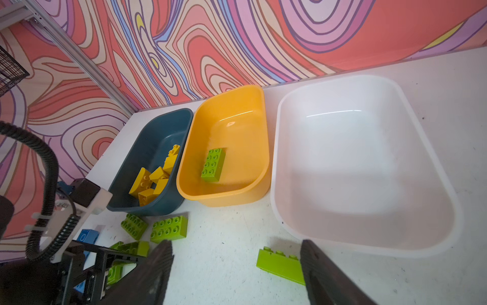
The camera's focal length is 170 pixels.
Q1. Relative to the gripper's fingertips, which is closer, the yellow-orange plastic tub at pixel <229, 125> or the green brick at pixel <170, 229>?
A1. green brick

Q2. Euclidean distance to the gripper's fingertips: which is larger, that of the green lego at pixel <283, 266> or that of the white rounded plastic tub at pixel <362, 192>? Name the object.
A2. white rounded plastic tub

